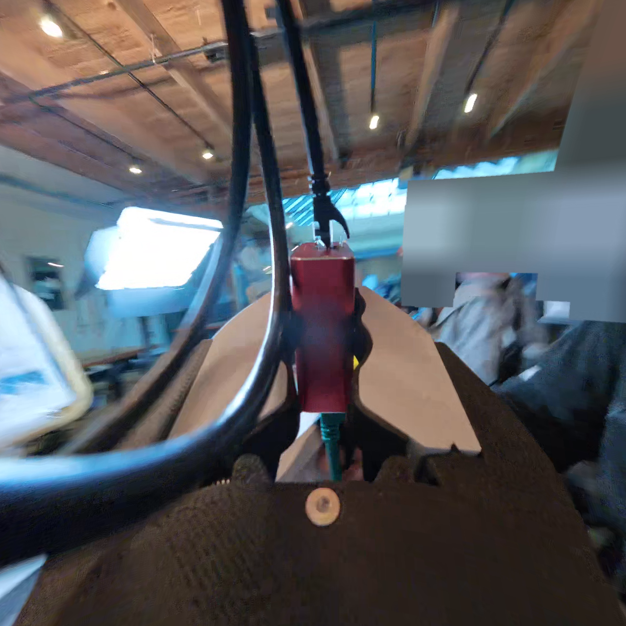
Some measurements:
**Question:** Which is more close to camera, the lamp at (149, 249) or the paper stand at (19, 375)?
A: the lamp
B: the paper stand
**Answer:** B: the paper stand

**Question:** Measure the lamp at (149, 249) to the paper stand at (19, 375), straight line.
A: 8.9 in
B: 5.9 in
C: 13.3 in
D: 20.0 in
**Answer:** C: 13.3 in

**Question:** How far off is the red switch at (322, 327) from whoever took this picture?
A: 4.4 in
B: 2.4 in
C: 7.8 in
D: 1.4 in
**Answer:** A: 4.4 in

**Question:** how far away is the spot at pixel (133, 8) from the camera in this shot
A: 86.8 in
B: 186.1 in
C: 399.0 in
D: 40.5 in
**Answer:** A: 86.8 in

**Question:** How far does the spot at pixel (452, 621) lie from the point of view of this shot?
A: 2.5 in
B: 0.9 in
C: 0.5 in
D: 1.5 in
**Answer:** D: 1.5 in

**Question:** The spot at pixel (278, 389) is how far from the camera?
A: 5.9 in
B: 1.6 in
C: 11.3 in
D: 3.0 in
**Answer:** D: 3.0 in

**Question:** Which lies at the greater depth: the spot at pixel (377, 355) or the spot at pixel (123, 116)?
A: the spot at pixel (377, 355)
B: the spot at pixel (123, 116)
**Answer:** B: the spot at pixel (123, 116)

